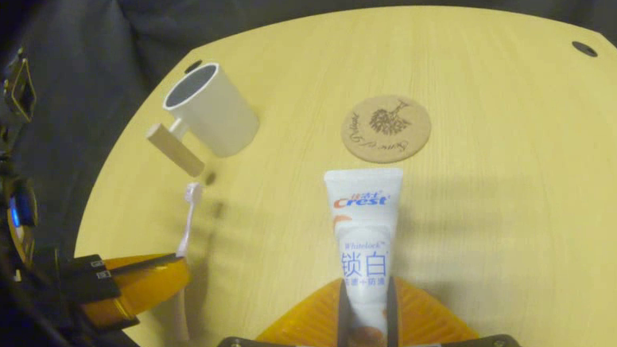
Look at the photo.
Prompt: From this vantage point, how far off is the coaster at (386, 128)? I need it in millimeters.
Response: 237 mm

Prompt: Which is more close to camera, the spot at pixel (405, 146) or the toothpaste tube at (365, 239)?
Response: the toothpaste tube at (365, 239)

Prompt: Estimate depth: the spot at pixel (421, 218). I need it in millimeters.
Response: 183 mm

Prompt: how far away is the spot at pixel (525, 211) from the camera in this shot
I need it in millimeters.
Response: 147 mm

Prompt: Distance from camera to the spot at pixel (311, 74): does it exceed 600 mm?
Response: no

